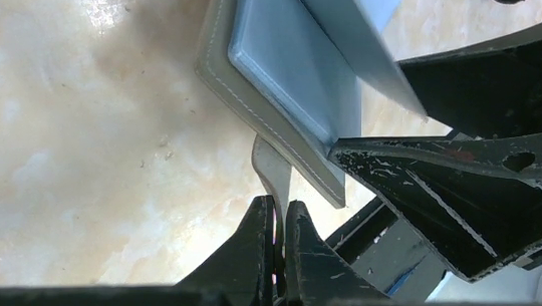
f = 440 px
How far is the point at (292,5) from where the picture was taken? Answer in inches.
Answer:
Looks like 7 inches.
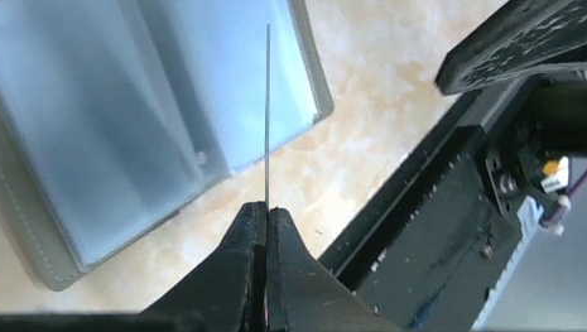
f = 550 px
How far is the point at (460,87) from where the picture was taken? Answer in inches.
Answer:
Looks like 5 inches.
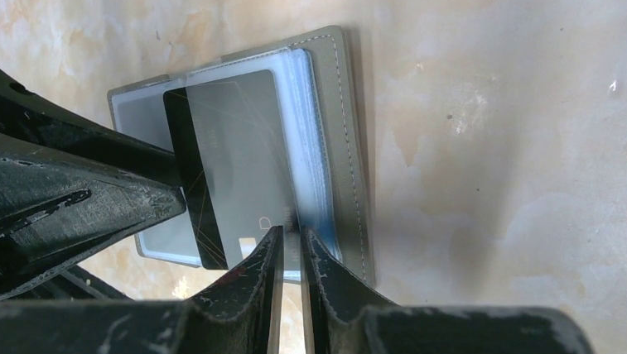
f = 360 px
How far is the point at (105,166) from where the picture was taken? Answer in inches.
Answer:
Looks like 5 inches.
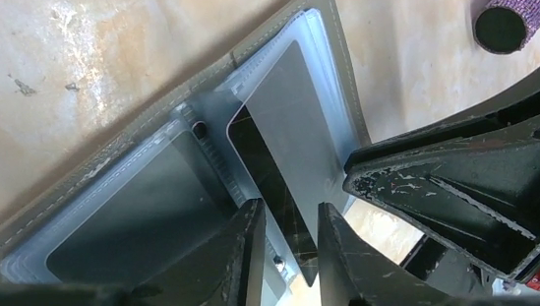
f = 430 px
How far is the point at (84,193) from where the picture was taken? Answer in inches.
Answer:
Looks like 5 inches.
